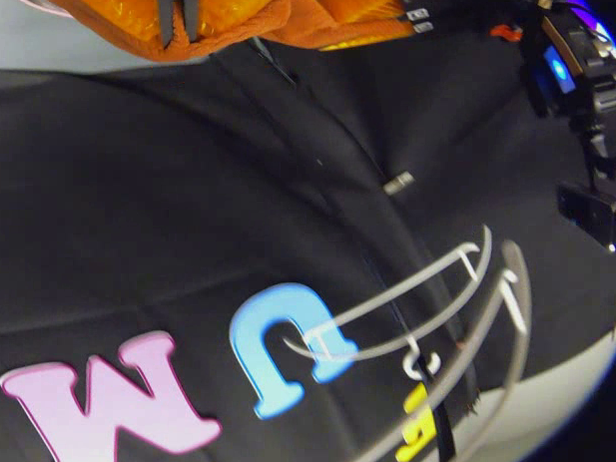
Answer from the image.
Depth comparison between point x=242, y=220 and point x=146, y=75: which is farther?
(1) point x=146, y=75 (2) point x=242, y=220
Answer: (1) point x=146, y=75
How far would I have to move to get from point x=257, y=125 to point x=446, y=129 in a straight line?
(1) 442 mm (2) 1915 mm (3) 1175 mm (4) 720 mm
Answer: (4) 720 mm
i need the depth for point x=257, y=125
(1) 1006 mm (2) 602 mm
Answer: (1) 1006 mm
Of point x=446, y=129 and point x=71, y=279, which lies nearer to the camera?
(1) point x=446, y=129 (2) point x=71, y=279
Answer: (2) point x=71, y=279
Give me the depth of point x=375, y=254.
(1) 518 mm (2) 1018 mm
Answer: (2) 1018 mm
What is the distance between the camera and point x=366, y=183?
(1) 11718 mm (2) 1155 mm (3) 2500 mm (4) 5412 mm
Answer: (2) 1155 mm
